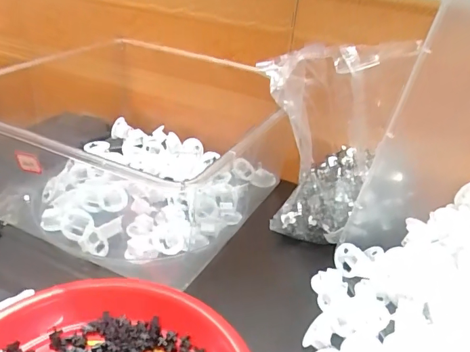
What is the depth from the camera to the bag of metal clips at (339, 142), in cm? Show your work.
Opposite edges: (336, 46), (336, 243)
Physical size parallel to the image plane ≈ 21.6 cm
Size in pixels = 243 − 46 = 197 px
Focal length ≈ 450 px
Distance = focal length × physical size / size in pixels = 450 × 21.6 / 197 = 49.3 cm
